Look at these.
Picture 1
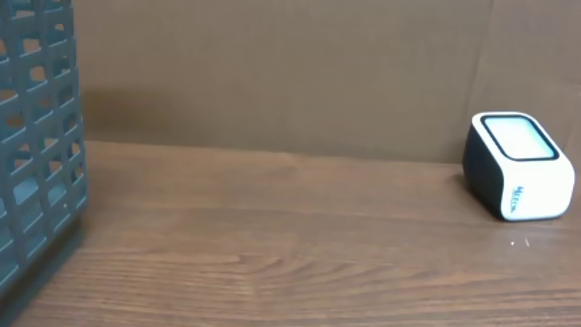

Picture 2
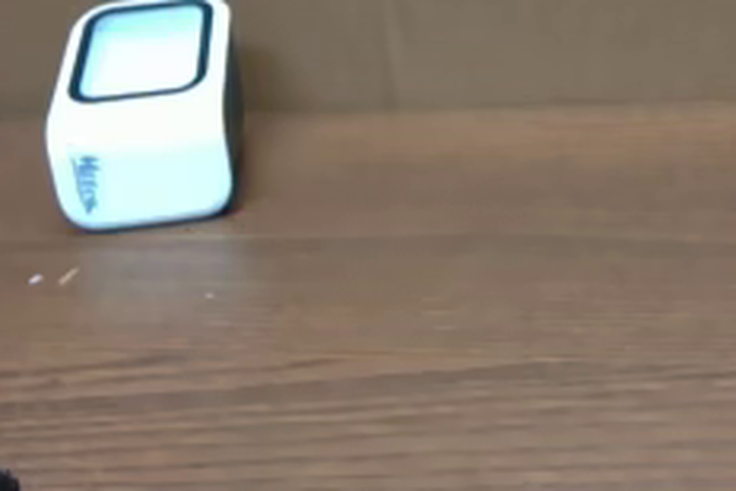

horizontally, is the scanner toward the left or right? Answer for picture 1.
right
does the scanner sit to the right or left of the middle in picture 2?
left
